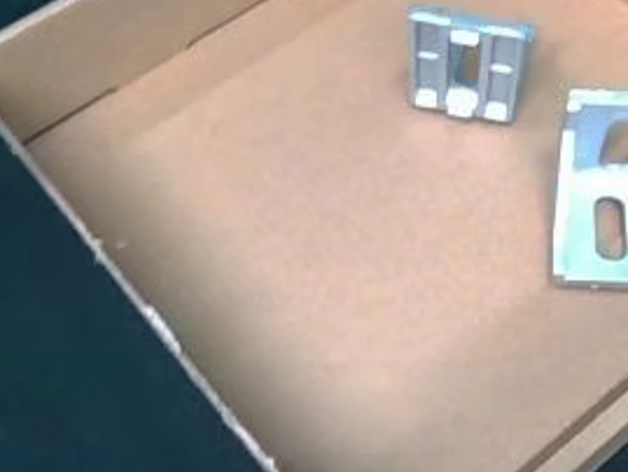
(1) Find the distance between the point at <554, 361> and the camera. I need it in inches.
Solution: 9.9
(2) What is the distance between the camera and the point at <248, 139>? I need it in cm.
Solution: 30.1
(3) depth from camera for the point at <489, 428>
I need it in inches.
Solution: 9.5
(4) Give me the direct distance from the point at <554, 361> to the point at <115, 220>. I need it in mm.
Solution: 139
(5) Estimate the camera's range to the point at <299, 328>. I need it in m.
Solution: 0.264
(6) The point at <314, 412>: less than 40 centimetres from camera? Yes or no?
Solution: Yes
